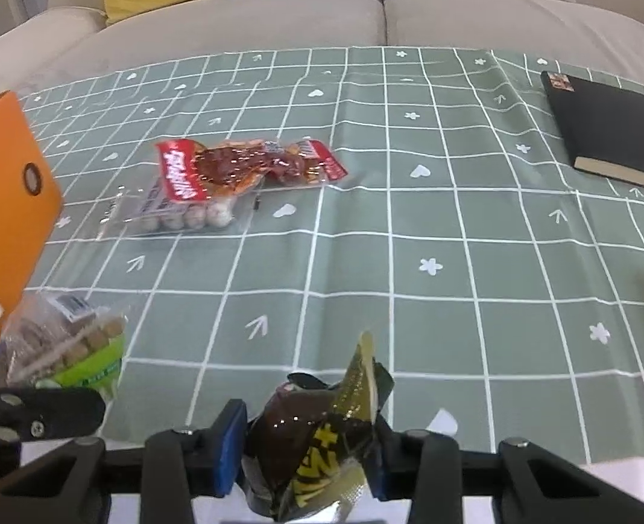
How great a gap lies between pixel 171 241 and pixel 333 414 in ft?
0.731

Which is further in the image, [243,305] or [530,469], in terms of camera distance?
[243,305]

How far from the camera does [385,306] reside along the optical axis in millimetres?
238

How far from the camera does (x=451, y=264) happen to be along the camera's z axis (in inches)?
10.11

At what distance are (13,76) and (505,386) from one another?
1.019 metres

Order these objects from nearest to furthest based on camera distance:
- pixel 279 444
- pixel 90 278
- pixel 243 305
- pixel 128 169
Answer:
1. pixel 279 444
2. pixel 243 305
3. pixel 90 278
4. pixel 128 169

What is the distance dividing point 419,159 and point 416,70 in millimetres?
204

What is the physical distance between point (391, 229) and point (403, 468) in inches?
8.18

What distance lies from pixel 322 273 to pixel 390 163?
122 millimetres

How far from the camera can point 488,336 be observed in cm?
21.9

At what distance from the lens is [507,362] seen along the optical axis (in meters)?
0.207

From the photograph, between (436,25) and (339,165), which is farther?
(436,25)

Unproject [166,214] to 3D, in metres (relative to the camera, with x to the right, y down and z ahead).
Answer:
(-0.104, -0.033, 0.291)

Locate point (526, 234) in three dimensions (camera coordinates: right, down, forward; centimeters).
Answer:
(13.2, -2.0, 27.1)

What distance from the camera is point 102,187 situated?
14.02 inches

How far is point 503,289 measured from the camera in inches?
9.47

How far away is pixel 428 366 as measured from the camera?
0.210m

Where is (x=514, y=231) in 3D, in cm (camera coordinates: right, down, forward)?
(12.4, -2.1, 27.4)

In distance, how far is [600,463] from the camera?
163 mm

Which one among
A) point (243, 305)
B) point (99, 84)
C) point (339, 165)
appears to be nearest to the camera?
point (243, 305)

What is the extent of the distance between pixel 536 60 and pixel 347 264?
44.4cm

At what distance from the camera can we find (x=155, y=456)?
7.8 centimetres

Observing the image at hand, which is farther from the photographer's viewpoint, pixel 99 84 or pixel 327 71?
pixel 99 84
